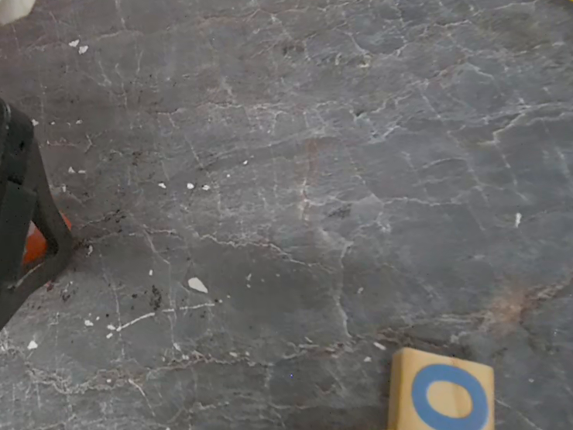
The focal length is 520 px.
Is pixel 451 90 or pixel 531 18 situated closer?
pixel 451 90

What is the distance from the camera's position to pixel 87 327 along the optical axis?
21.4 centimetres

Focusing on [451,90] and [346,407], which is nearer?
[346,407]

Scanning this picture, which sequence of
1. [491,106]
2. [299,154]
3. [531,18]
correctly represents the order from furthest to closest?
[531,18], [491,106], [299,154]

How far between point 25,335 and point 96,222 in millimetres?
59

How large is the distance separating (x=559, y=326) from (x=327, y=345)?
0.09 m

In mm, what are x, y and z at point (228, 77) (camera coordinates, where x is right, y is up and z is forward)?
(-32, 67, 277)

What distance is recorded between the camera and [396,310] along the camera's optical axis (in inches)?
9.29

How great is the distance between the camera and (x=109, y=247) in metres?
0.23

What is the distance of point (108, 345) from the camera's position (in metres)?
0.21

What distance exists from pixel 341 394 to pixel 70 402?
0.357ft

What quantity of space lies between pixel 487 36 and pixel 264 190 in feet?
0.44

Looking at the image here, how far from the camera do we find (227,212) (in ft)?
0.80

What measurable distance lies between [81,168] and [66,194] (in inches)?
0.60

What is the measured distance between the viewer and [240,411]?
0.688 feet

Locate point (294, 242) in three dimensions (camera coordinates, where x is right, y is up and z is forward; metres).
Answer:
(0.001, -0.011, 0.243)

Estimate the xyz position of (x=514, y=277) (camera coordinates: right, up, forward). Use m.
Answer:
(0.085, -0.024, 0.248)

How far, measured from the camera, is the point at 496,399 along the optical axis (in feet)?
0.74

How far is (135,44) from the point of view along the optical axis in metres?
0.28

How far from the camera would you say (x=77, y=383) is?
20.4 cm

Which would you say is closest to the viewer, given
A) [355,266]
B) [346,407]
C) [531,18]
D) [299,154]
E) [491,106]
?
[346,407]

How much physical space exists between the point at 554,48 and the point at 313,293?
0.16m

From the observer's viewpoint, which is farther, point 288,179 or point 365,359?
point 288,179
